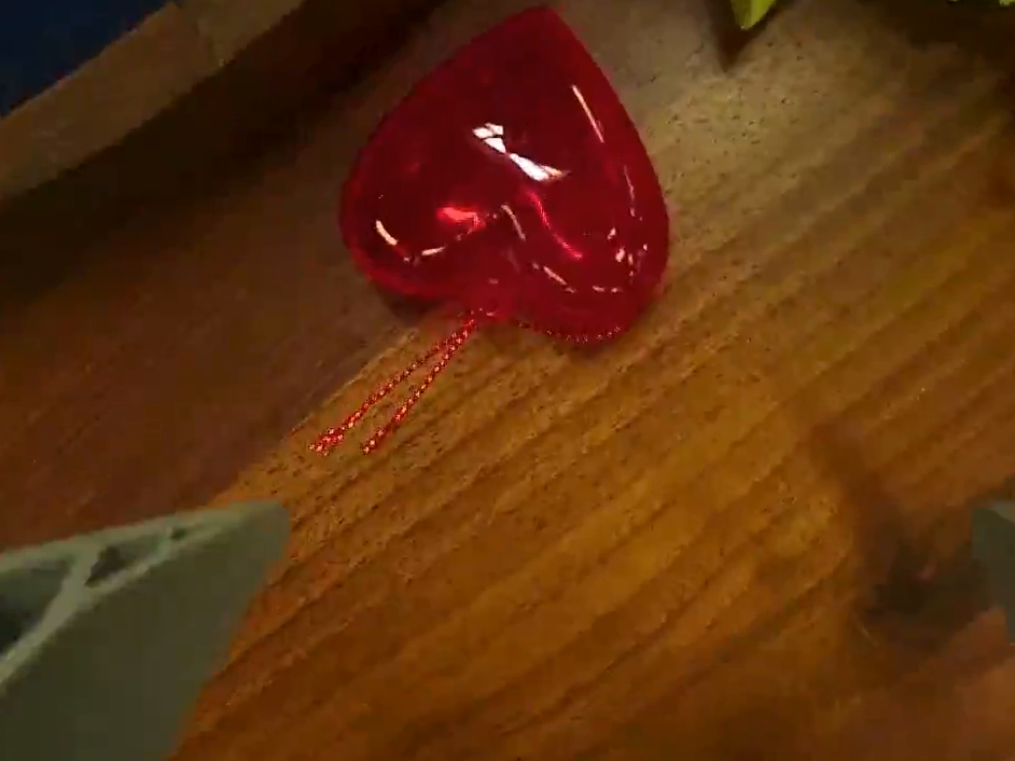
Prompt: I need the width of the red heart.
Response: 55 mm

Prompt: What distance separates the red heart from the camera?
Response: 199 mm

